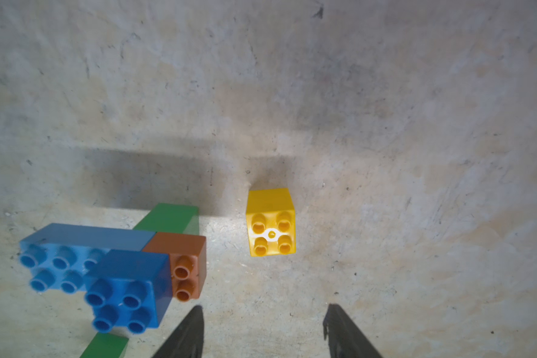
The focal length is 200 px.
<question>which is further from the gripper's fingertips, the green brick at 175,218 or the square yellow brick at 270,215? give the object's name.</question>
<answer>The green brick</answer>
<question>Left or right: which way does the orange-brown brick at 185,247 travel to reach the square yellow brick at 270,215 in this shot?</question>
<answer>Right</answer>
